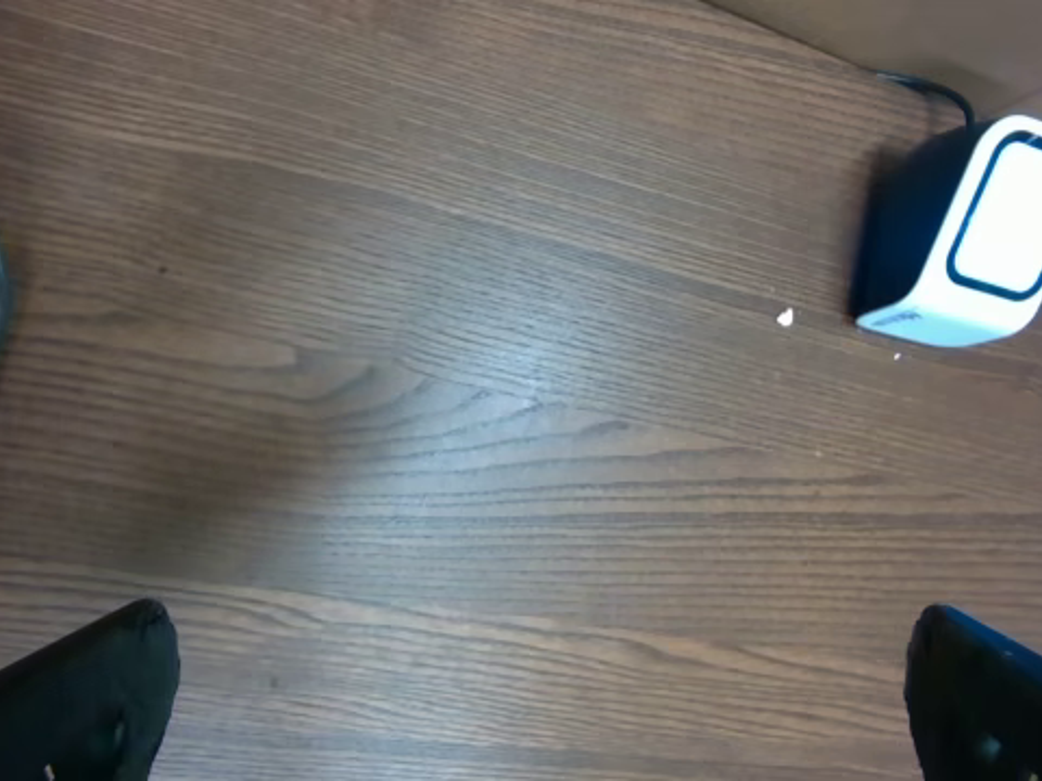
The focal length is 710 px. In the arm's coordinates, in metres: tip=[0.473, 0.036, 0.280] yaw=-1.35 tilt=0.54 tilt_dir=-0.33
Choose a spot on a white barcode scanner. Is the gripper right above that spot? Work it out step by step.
White barcode scanner: pixel (980, 205)
Spot straight below the gripper: (365, 457)
Gap right in the image: about 0.318 m
Gap up in the image: about 0.140 m
Image right, in the arm's axes = (cos(yaw), sin(yaw)) = (cos(-1.35), sin(-1.35)) = (0.219, -0.976)
Image up, in the arm's axes = (-sin(yaw), cos(yaw)) = (0.976, 0.219)
Move = gap right * image right + gap up * image up = 0.318 * (0.219, -0.976) + 0.140 * (0.976, 0.219) = (0.206, -0.280) m
Target = tip + move = (0.473, 0.036) + (0.206, -0.280) = (0.679, -0.244) m
Length of the move = sqrt(0.206^2 + (-0.280)^2) = 0.348 m
Lined up (within 0.02 m)? 0.348 >= 0.02, so no
